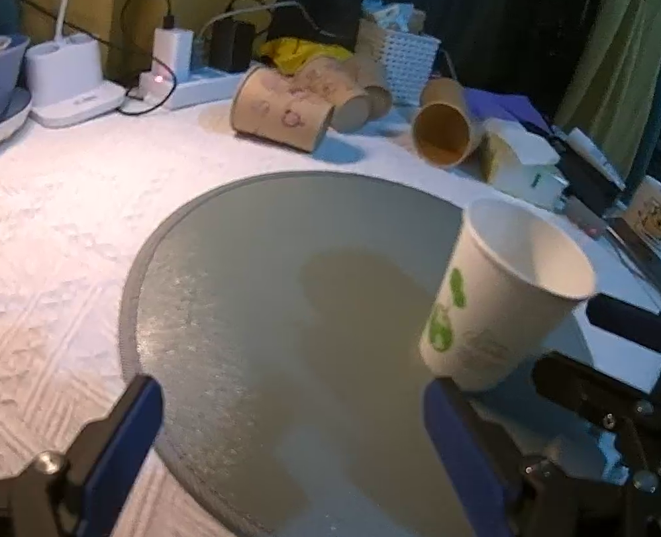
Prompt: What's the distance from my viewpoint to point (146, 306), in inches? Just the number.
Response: 7.6

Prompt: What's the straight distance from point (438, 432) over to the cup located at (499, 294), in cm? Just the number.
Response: 6.9

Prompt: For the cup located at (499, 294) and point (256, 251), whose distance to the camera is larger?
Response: point (256, 251)

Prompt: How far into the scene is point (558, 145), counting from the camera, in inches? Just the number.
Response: 21.9

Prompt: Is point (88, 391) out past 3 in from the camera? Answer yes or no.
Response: yes

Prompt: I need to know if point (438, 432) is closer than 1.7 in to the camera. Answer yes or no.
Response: no

